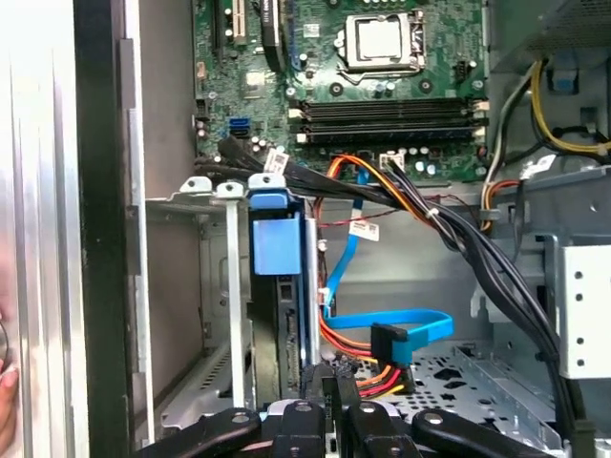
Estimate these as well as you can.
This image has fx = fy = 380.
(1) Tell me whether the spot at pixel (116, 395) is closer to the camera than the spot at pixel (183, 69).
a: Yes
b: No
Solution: a: Yes
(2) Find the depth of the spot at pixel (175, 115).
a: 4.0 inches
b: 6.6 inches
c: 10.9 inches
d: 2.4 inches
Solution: c: 10.9 inches
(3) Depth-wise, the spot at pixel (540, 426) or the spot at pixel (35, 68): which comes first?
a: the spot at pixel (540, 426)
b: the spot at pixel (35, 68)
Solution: a: the spot at pixel (540, 426)
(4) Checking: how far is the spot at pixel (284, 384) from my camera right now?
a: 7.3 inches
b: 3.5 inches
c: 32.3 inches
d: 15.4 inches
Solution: a: 7.3 inches
